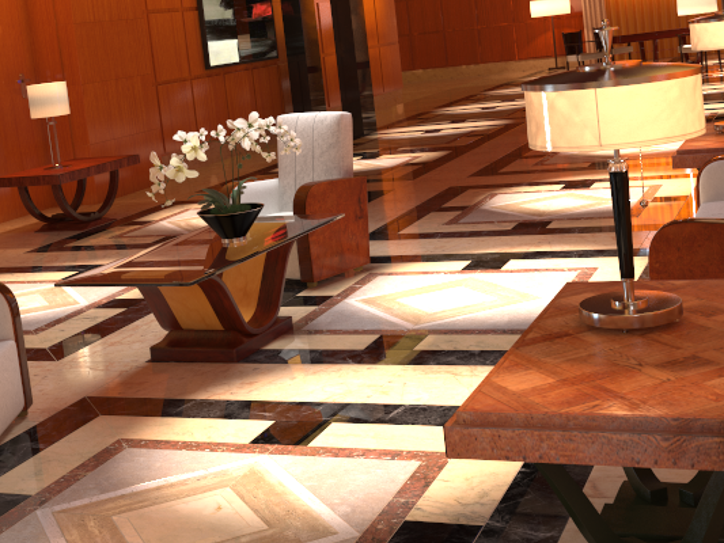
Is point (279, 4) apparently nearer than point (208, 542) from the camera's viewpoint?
No

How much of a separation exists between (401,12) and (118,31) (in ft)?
51.8

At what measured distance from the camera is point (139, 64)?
12.5m

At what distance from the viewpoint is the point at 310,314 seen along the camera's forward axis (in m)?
6.34

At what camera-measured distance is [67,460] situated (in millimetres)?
4480

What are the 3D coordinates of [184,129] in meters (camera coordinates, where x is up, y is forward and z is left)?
(1.63, 13.67, 2.04)

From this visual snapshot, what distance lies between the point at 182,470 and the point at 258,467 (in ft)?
0.91

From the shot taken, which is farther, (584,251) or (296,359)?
(584,251)

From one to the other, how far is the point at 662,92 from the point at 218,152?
39.0 feet

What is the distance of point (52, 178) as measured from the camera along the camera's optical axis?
9715 millimetres

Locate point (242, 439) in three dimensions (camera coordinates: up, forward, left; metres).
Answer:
(-0.62, 4.52, 0.45)

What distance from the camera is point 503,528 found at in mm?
3551

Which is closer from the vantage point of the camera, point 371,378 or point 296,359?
point 371,378

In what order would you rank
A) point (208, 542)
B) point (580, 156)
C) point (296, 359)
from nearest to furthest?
point (208, 542) < point (296, 359) < point (580, 156)

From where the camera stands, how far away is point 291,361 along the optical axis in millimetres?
5484

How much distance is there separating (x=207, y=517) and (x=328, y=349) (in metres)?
1.87

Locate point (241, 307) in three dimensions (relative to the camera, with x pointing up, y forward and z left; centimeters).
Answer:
(-18, 601, 60)

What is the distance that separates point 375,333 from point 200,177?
25.1ft

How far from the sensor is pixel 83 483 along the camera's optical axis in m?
4.23

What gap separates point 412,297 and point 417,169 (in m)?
5.43

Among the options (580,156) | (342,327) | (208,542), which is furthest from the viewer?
(580,156)

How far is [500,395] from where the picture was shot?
2791 millimetres

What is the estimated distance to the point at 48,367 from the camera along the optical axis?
5.83 m
